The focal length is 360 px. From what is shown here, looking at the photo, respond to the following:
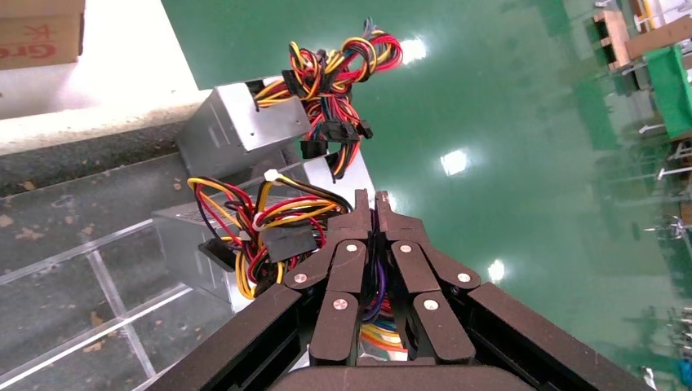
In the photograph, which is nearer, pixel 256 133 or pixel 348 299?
pixel 348 299

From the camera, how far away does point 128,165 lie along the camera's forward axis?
40.7 cm

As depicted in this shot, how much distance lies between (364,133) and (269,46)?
1.41 metres

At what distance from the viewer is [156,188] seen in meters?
0.42

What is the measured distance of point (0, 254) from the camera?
1.076 ft

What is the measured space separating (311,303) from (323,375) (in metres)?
0.04

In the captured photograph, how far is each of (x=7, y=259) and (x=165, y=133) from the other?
7.35 inches

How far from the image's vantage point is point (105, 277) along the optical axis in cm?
37.4

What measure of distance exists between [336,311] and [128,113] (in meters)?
0.35

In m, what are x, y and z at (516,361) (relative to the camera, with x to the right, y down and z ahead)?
(0.041, 0.040, 0.086)

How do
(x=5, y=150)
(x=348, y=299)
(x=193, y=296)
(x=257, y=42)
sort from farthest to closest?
1. (x=257, y=42)
2. (x=193, y=296)
3. (x=5, y=150)
4. (x=348, y=299)

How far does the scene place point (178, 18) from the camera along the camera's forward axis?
1.36 m

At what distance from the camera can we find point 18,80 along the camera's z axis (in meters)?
0.47

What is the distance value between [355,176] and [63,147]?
28.7cm

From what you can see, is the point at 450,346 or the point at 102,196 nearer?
the point at 450,346

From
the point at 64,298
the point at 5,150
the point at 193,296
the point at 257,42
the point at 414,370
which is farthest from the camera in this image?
the point at 257,42

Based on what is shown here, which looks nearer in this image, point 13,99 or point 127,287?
point 127,287

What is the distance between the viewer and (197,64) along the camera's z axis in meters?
1.38

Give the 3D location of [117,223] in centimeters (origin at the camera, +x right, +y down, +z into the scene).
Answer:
(-25.5, 2.7, 39.0)

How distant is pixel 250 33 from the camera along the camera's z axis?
154.6 centimetres

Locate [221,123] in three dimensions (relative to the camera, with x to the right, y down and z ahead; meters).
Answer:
(-0.122, -0.073, 0.340)

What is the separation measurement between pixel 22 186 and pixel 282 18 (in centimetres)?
156.1

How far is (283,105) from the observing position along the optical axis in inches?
14.26
